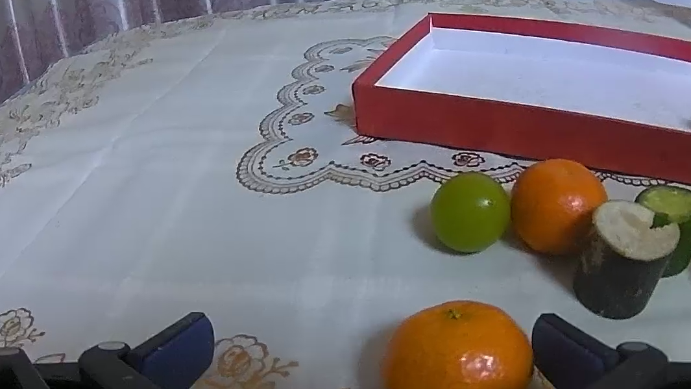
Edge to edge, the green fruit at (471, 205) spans 1.3 inches.
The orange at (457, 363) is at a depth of 4.7 inches.
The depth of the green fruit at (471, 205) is 7.5 inches.
